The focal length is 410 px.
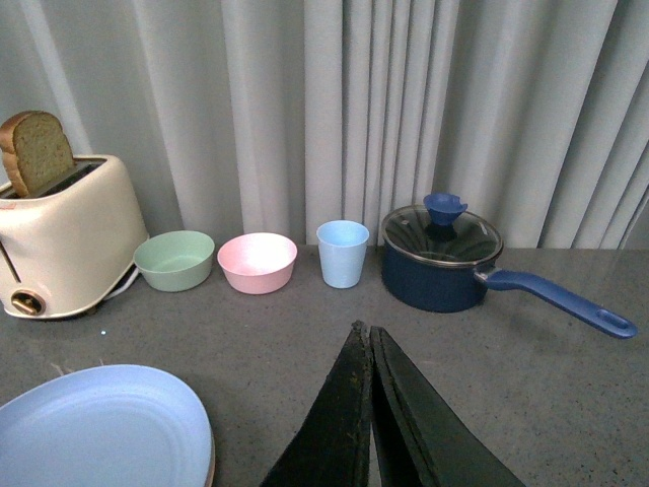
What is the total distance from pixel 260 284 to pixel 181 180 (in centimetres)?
22.4

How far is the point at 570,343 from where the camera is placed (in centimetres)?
51.3

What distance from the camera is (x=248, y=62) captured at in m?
0.535

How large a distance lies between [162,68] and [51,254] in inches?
11.14

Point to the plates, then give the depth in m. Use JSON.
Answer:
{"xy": [101, 427], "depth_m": 0.385}

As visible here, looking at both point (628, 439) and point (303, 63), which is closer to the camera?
point (628, 439)

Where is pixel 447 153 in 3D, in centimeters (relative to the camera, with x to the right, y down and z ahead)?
(19.9, -15.3, 65.2)

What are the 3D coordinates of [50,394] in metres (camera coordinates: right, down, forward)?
(-0.271, 0.144, 0.394)

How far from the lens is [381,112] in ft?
1.895

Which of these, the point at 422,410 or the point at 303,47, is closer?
the point at 422,410

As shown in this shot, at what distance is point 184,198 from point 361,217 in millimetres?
296

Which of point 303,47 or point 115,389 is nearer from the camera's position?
point 115,389

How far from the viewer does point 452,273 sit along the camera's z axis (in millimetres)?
519

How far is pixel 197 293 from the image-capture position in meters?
0.591

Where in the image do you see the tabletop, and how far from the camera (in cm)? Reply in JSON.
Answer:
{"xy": [284, 336], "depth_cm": 51.7}

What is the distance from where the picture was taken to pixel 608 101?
1.888 feet

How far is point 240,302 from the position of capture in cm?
57.4

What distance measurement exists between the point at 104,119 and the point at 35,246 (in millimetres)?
241

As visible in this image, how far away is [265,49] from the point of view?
539 millimetres
